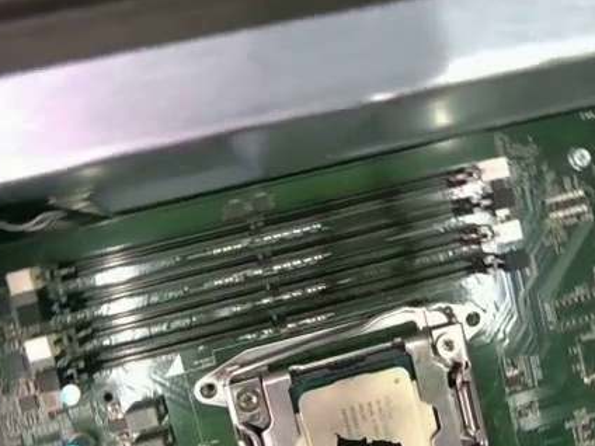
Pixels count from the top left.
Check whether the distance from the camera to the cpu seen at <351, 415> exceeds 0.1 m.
Yes.
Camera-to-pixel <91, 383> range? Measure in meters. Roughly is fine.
Around 0.19 m.
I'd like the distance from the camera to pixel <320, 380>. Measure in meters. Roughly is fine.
Around 0.18 m.
